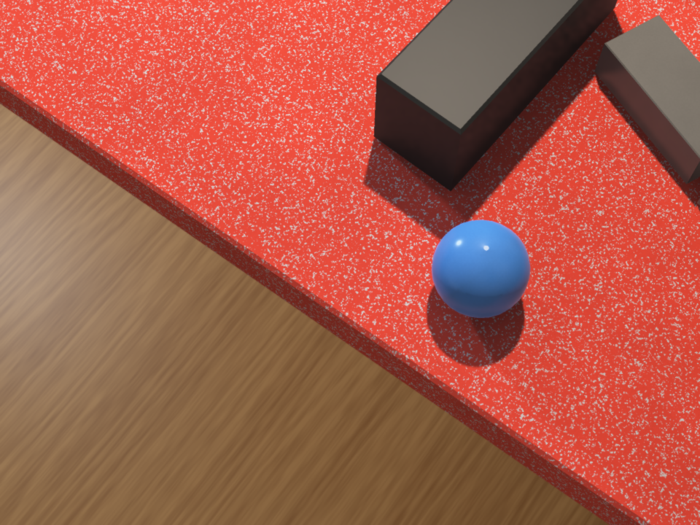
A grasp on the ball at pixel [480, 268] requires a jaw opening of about 42 millimeters.
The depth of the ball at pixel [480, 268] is 477 millimeters.
